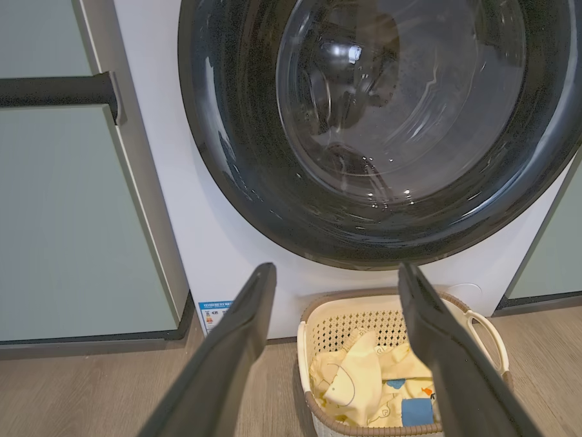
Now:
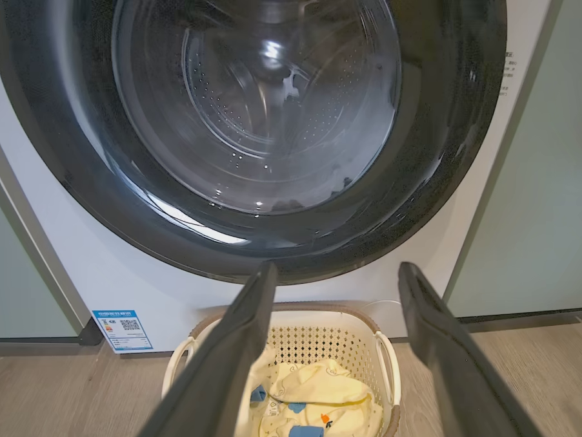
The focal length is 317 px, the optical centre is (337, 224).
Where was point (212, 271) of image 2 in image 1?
[334, 259]
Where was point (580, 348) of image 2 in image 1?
out of view
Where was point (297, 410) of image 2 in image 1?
[396, 386]
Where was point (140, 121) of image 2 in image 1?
[284, 122]
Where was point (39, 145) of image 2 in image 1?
[209, 143]
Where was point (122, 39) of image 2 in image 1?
[286, 47]
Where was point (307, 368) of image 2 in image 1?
[399, 349]
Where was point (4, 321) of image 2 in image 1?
[109, 318]
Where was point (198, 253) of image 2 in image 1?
[324, 242]
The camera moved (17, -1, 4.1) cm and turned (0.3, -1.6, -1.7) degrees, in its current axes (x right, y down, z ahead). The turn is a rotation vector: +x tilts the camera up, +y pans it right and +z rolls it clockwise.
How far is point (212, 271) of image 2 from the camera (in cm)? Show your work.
Same point in image 1: (334, 259)
Lens distortion: small
Corrected for the turn = (334, 259) rotated by (-0.3, 1.6, 1.7) degrees = (342, 261)
Disparity in x = 342 - 212 = 130 px
Pixels from centre = 342 - 337 = 5 px
Depth = (focal length · move right - pixels from centre · move ahead) / disparity = (317 · 17 - 5 · 4.1) / 130 = (5389 - 20.5) / 130 = 5368.5 / 130 = 41.3 cm
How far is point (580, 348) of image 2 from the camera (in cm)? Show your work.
Same point in image 1: out of view, so can't triangulate
Depth ≈ 67.4 cm
